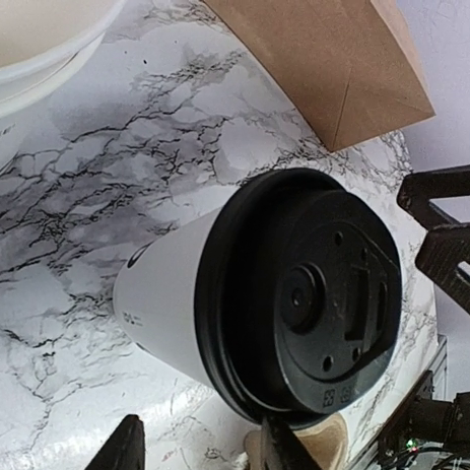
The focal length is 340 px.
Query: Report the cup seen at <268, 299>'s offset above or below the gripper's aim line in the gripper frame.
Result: up 4.1 cm
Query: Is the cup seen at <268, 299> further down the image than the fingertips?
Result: no
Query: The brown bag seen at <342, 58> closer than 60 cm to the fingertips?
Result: yes
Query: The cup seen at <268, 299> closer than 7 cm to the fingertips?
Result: yes
